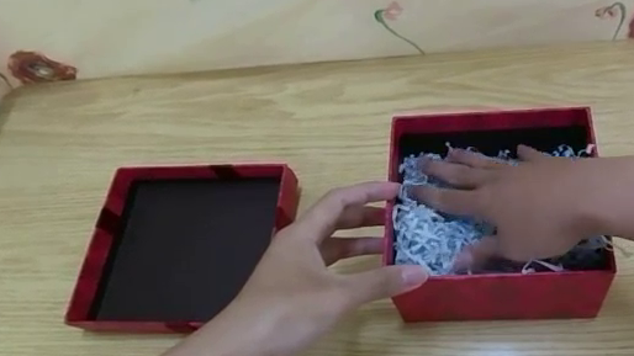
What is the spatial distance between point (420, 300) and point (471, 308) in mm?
36

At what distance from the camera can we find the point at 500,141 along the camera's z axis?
43.4cm

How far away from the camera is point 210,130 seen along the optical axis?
2.009 feet

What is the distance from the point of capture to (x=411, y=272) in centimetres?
35.0

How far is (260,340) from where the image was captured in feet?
1.011

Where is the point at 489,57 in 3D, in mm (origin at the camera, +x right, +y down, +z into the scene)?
(173, -136, 579)

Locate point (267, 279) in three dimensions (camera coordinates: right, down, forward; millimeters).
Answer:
(-26, 61, 326)

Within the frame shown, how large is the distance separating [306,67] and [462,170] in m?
0.290

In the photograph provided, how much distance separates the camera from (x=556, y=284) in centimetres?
33.6

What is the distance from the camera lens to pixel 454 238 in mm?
392

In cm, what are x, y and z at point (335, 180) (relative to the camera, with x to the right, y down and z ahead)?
(1.7, 0.3, 52.7)

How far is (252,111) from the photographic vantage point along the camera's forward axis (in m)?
0.613

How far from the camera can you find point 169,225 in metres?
0.586

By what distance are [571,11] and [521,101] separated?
111mm

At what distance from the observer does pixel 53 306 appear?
0.536 m
